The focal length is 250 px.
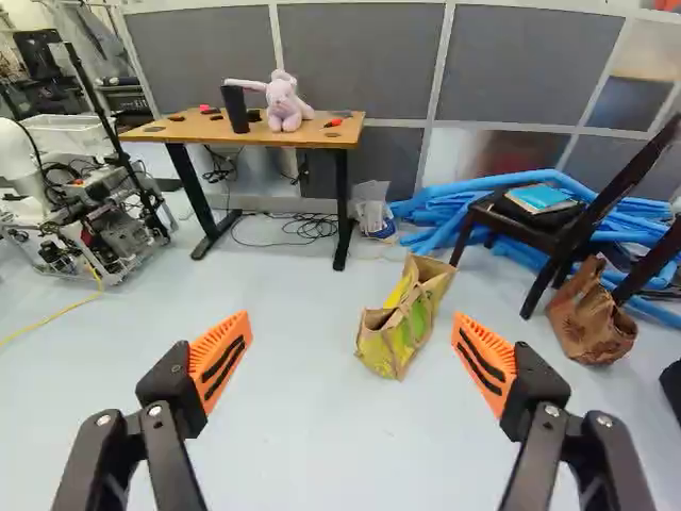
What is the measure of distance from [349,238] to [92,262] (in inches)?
52.01

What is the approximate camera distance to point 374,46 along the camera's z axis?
133.2 centimetres

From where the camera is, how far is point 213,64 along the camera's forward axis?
1.46m

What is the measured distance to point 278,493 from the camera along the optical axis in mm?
738

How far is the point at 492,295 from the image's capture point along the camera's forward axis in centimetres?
134.1

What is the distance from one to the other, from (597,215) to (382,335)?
0.95 meters

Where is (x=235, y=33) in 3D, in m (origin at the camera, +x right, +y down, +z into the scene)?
(-0.621, -1.259, 1.354)

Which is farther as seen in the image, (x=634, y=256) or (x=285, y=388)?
(x=634, y=256)

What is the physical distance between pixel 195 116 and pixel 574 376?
2.13 meters

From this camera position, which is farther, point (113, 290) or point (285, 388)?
point (113, 290)

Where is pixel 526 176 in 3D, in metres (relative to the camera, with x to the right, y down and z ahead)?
(0.920, -0.468, 1.321)

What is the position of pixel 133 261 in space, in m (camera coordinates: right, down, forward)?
(-1.207, -0.024, 1.407)

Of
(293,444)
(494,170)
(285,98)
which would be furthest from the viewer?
(494,170)

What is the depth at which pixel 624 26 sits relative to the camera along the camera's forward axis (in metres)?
1.16

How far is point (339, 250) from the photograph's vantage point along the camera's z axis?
1525 mm

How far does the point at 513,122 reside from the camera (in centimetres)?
146.8

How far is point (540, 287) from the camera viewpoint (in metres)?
1.11

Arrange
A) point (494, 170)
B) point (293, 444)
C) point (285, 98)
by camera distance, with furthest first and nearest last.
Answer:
point (494, 170) → point (285, 98) → point (293, 444)

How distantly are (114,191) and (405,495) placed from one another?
180.7 cm

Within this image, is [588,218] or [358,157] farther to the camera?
[358,157]

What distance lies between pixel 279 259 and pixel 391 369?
36.55 inches

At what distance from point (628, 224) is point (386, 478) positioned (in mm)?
1851

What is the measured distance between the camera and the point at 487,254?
1.59 m
